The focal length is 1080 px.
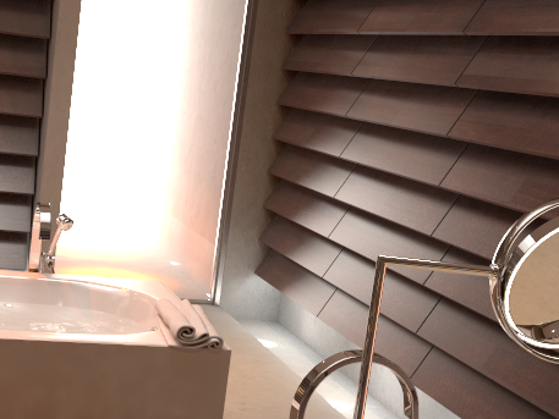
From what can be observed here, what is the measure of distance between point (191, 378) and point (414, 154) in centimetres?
171

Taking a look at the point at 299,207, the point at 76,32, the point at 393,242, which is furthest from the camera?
the point at 299,207

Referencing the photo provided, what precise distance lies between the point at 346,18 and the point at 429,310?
5.38 ft

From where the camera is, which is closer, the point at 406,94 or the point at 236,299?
the point at 406,94

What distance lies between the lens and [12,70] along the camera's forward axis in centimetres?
510

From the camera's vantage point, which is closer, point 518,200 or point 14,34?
point 518,200

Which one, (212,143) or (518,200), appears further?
(212,143)

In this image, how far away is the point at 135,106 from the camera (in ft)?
18.7

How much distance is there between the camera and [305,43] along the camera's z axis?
227 inches

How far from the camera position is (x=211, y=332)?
10.1ft

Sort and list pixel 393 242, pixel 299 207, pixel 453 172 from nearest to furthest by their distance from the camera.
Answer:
1. pixel 453 172
2. pixel 393 242
3. pixel 299 207

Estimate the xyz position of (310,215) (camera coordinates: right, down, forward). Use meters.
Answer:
(0.15, 0.03, 5.36)

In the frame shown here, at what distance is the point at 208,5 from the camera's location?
18.8 feet

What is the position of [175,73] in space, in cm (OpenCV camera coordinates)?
(-55, -72, 573)

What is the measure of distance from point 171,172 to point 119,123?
1.28ft

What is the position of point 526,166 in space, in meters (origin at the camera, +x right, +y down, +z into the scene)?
(0.82, -0.14, 3.68)

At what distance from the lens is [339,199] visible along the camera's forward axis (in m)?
4.96

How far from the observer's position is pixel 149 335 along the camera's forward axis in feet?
10.2

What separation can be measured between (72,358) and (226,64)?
3.12m

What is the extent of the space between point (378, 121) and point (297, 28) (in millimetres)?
1243

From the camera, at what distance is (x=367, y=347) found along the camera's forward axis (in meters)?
1.17

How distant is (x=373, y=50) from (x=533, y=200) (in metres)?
1.59

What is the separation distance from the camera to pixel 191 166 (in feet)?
19.1
